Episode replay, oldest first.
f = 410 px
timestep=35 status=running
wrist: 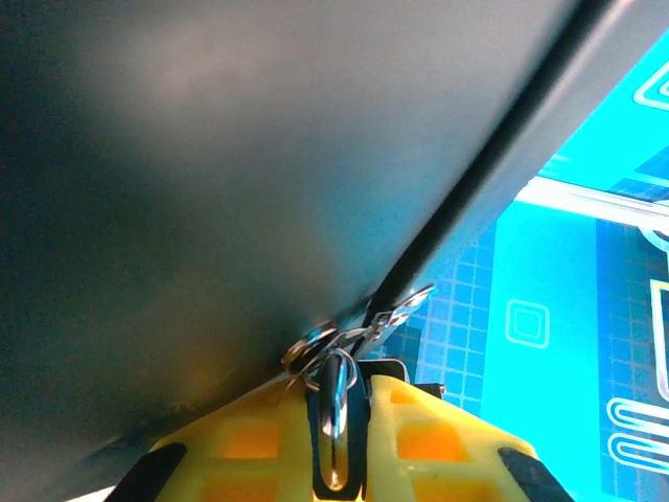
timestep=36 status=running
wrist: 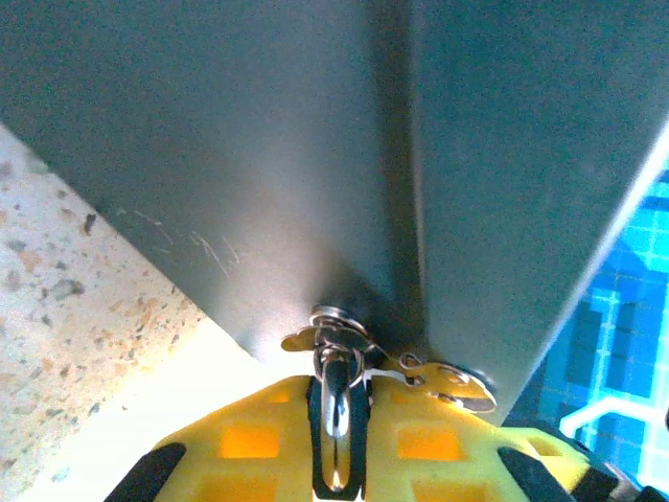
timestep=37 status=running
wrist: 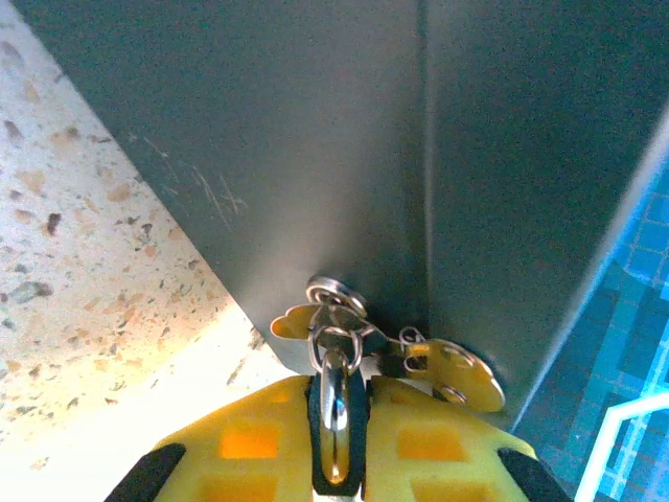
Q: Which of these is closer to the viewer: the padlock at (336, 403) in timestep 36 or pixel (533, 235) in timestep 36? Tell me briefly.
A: Pixel (533, 235) in timestep 36, I think.
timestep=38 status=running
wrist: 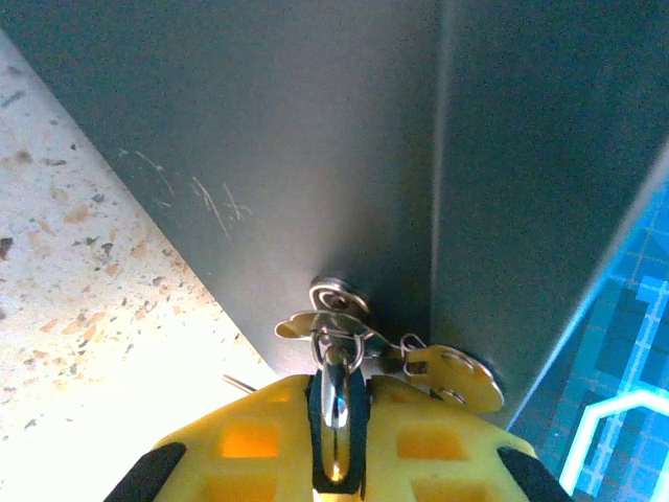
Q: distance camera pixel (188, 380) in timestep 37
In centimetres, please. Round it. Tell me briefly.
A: The depth is 11 cm.
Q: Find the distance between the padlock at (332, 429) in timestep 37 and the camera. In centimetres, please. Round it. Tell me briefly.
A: 6 cm, roughly.
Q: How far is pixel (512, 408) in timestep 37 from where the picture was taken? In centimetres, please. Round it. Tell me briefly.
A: That's 8 cm.
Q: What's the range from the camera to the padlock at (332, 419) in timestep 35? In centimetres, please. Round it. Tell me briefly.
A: Roughly 6 cm from the viewpoint.
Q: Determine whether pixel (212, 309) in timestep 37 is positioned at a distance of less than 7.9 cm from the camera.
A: no
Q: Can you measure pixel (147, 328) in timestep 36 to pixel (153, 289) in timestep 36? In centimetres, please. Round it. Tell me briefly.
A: I'd say 1 cm.
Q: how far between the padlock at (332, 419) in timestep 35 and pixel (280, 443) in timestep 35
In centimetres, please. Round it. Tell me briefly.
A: Just about 1 cm.
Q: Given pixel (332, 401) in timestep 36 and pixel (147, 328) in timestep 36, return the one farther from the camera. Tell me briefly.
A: Pixel (147, 328) in timestep 36, by depth.
